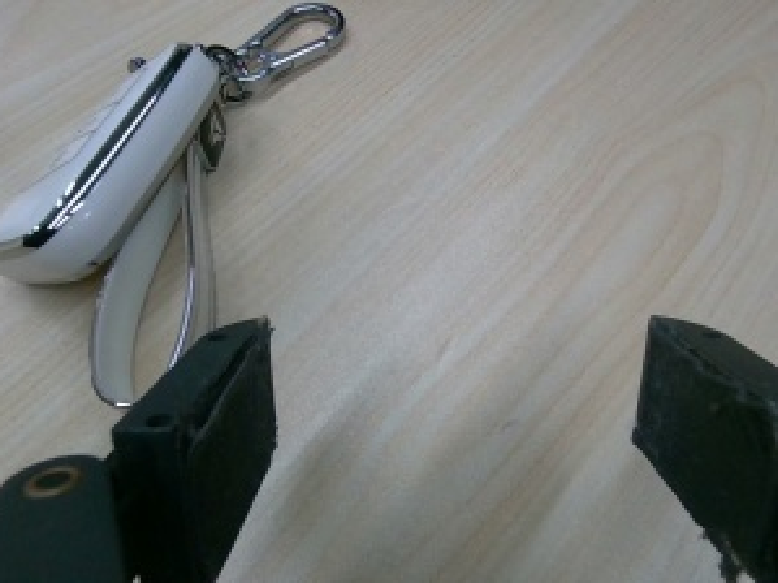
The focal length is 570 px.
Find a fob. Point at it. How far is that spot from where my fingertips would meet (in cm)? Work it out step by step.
Where the fingertips would meet: at (462, 350), depth ≈ 11.4 cm
Fob: at (58, 232), depth ≈ 11.9 cm
Forward = object depth − fingertip depth = 11.9 − 11.4 = 0.5 cm
Right of the fingertips ≈ -8.5 cm
Down from the fingertips ≈ -2.4 cm
Straight-line distance = √(forward² + right² + down²) = √(0.5² + (-8.5)² + (-2.4)²) = 8.8 cm
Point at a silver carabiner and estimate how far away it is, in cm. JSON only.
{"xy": [253, 66], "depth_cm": 17.1}
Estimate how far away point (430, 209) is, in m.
0.151
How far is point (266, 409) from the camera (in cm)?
9.4
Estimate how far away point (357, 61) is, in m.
0.177
